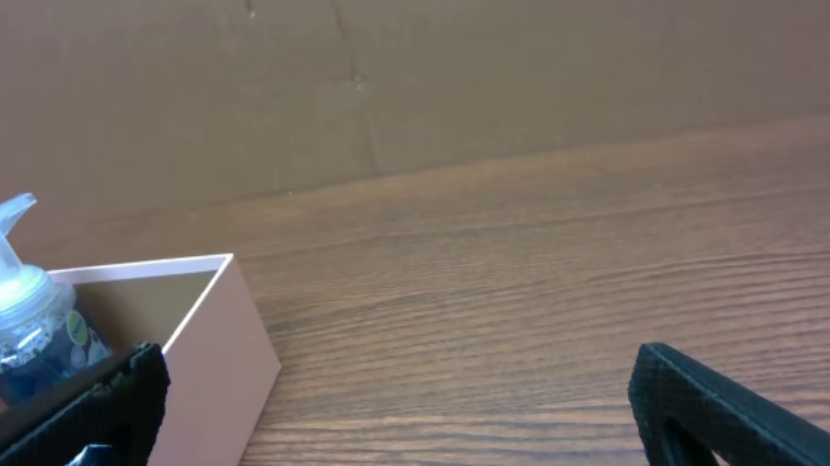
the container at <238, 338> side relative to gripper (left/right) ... left
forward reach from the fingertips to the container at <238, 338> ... 17.4 centimetres
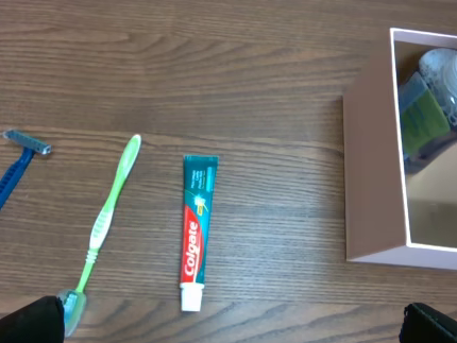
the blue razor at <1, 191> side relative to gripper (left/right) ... left
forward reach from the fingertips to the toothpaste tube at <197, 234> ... 18.9 centimetres
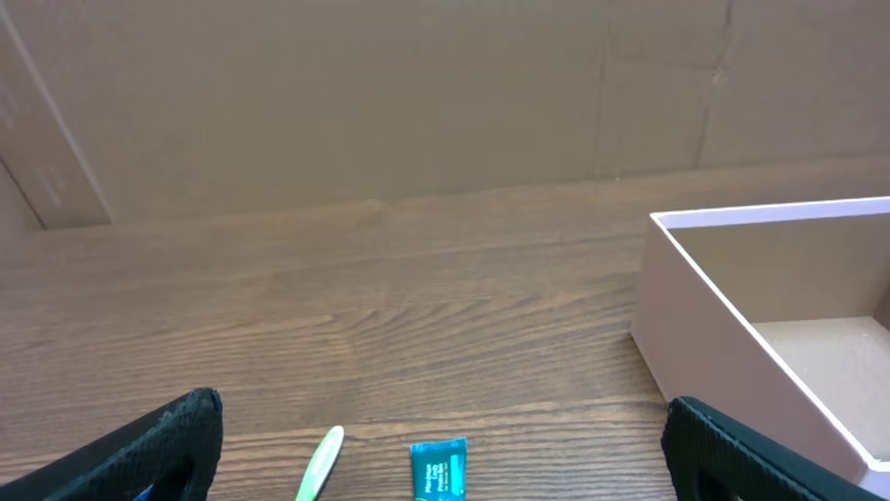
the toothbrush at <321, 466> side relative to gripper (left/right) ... left
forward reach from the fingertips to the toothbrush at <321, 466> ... 11.0 centimetres
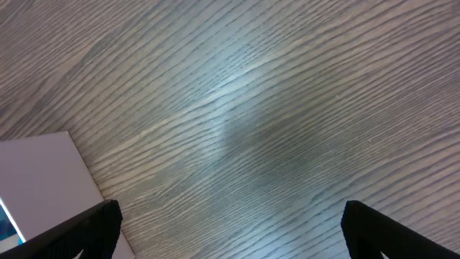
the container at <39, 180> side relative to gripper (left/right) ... left
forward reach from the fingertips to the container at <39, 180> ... 11.6 centimetres
